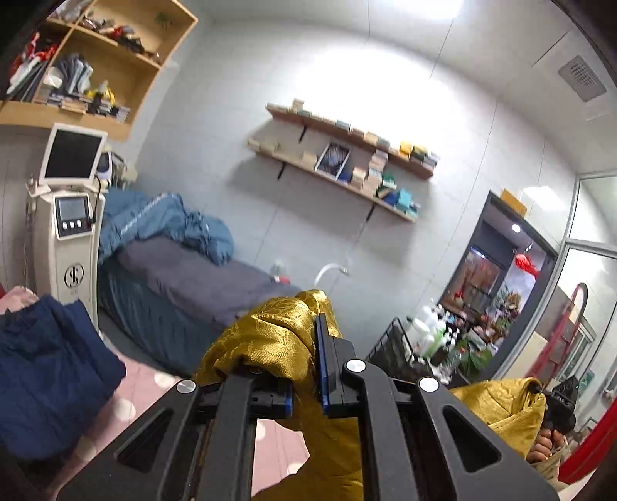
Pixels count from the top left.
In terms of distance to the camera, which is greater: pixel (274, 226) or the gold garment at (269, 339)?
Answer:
pixel (274, 226)
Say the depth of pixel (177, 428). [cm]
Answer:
4 cm
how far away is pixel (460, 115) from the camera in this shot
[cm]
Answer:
122 cm
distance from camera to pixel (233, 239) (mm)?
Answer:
1632 mm
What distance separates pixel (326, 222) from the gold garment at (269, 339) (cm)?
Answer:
145 cm
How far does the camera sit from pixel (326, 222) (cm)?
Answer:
150 cm
